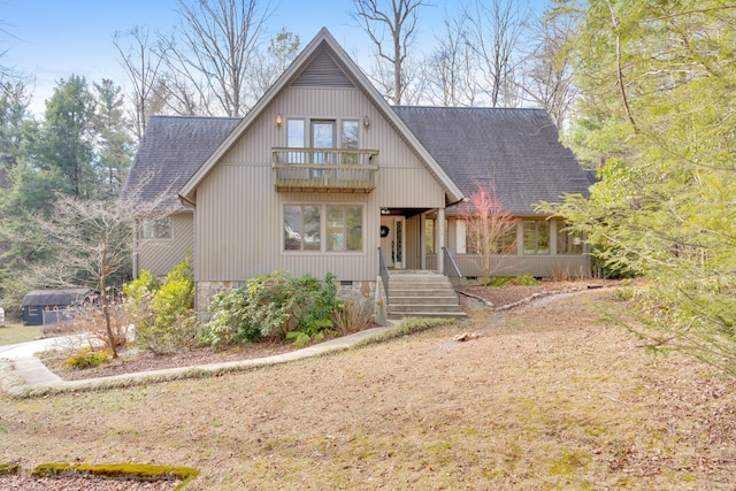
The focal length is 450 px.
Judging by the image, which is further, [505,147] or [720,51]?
[505,147]

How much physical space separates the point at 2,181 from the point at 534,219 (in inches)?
1152

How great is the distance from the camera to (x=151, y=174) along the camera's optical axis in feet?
52.9

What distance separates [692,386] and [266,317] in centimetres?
814

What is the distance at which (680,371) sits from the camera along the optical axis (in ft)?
17.1

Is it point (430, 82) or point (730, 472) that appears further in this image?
point (430, 82)

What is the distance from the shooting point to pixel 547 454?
3.72m

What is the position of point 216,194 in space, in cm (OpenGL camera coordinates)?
(-393, 131, -1170)

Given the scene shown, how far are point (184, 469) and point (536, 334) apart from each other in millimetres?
6373

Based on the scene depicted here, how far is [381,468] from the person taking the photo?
377 centimetres

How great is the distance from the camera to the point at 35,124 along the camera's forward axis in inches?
1017

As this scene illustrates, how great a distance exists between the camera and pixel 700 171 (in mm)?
3777

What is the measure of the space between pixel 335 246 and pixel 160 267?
7555mm

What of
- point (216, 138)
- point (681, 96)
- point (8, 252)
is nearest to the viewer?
point (681, 96)

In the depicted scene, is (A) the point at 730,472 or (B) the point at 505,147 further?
(B) the point at 505,147

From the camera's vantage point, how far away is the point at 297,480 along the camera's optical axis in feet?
12.2

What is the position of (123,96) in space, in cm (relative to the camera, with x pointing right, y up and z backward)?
(-1525, 933, -2814)

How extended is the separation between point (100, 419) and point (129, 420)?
0.51 meters

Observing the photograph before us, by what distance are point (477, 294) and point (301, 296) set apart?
567cm

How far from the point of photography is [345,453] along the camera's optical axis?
163 inches

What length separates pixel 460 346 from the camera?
7.95 m

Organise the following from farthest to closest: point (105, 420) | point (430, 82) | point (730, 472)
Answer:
point (430, 82)
point (105, 420)
point (730, 472)

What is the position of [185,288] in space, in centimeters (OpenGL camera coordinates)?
(-470, -110, -1163)
